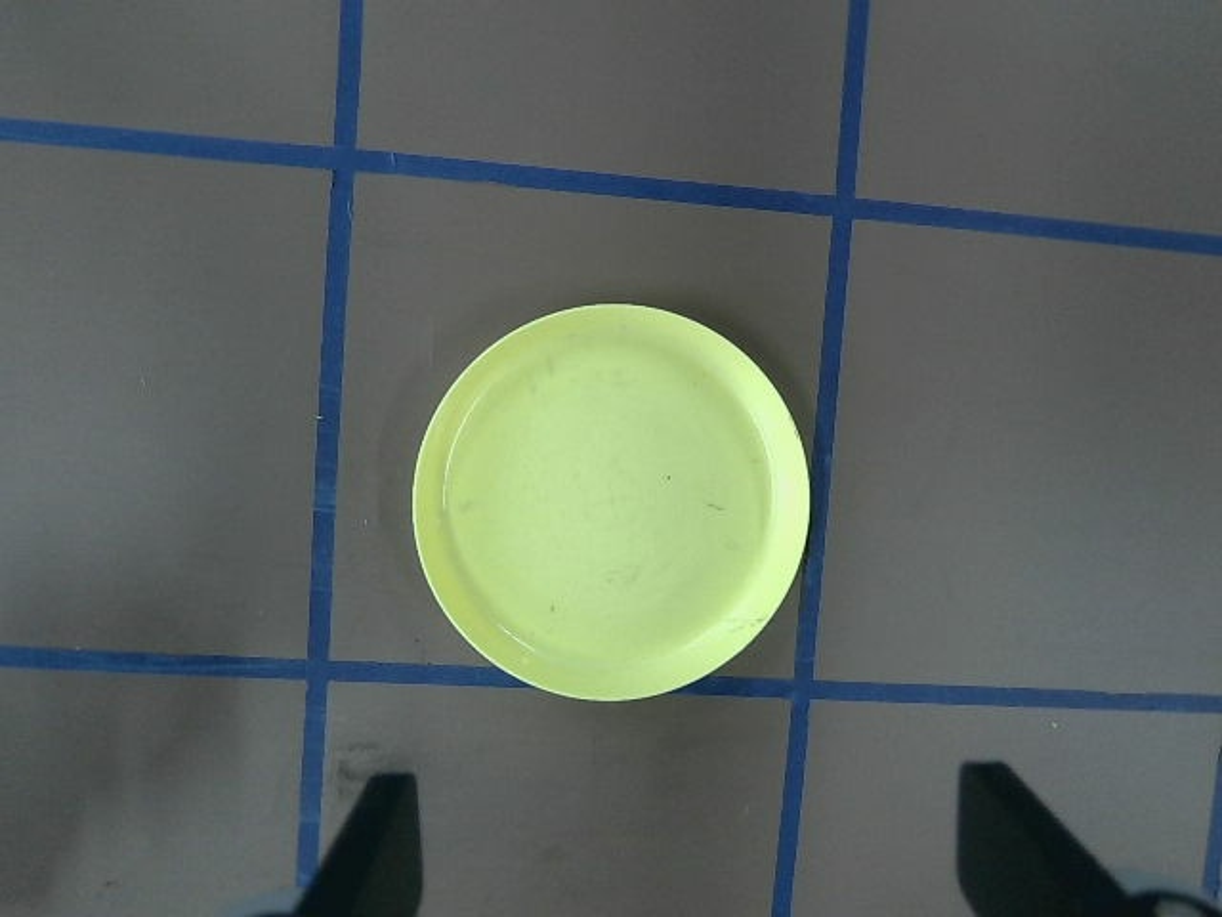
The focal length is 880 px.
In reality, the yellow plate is 186 millimeters wide.
